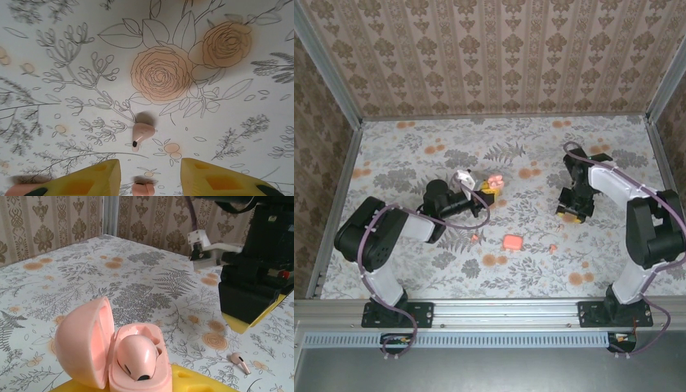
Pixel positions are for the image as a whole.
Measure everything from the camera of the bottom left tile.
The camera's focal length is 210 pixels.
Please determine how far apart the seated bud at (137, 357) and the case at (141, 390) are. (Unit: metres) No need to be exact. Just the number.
0.01
